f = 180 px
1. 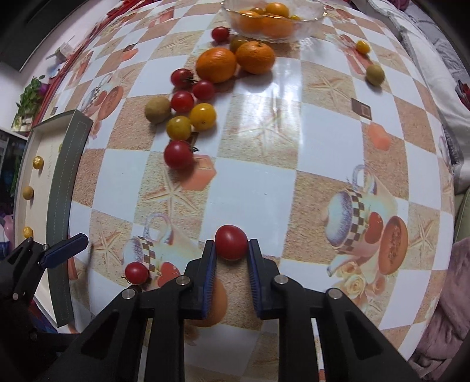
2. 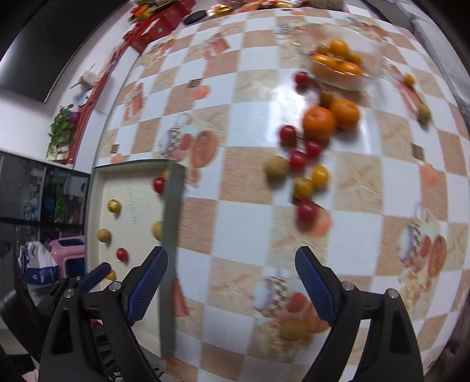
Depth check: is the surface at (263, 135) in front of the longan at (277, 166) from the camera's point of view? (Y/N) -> N
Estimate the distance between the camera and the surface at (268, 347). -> 16.4 cm
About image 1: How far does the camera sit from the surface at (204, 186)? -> 13.8 cm
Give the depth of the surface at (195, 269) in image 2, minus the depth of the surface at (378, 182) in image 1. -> 9.2 cm
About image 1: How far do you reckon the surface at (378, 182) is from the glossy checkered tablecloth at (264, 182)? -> 10.5 cm
